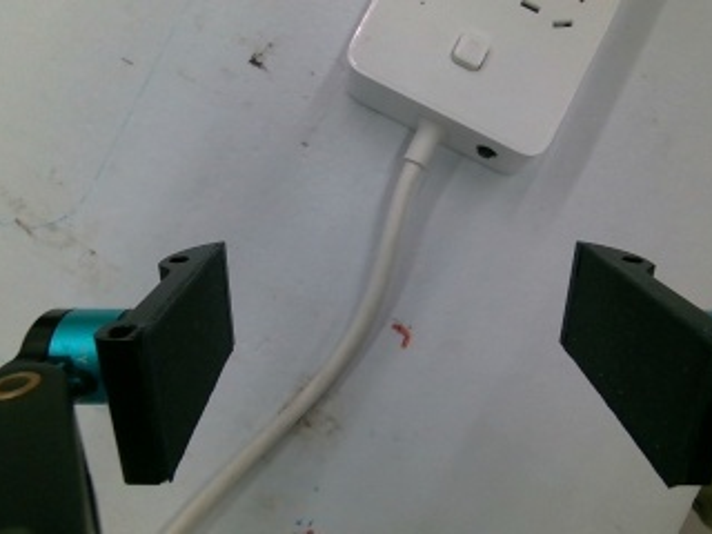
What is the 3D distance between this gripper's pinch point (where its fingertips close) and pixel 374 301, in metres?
0.091

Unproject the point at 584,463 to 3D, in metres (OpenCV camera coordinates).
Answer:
(0.099, 0.085, 0.208)

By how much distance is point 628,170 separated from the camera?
0.695 ft

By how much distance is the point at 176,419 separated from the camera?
81mm

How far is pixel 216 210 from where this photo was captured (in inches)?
8.35

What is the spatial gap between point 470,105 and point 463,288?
0.248ft

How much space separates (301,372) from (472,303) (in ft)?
0.263

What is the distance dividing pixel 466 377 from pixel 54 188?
19.9 centimetres

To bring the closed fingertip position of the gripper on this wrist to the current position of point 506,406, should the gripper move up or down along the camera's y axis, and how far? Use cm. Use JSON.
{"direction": "down", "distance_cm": 5.3}

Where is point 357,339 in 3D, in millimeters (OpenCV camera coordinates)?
(1, 31, 206)

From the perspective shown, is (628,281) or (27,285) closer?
(628,281)

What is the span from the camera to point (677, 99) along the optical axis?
213mm

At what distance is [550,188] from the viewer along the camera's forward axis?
0.212 metres

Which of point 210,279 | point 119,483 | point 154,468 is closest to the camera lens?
point 154,468

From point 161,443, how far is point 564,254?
0.185m

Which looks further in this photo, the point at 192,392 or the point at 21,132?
the point at 21,132

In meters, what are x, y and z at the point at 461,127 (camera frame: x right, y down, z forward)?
(0.041, -0.054, 0.186)

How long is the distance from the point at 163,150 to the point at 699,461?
0.213m

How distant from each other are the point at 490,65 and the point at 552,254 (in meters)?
0.084

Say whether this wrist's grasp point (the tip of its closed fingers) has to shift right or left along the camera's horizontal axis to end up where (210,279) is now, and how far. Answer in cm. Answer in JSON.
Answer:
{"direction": "left", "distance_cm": 3.9}

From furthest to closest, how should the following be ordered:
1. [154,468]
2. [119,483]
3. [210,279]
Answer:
[119,483] → [210,279] → [154,468]

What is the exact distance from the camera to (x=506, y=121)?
0.601 ft

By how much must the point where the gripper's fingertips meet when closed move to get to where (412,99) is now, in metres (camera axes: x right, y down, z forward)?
(0.012, -0.071, 0.070)

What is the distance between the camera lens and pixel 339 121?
0.213 m

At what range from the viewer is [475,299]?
0.210m

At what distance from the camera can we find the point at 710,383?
0.069 m
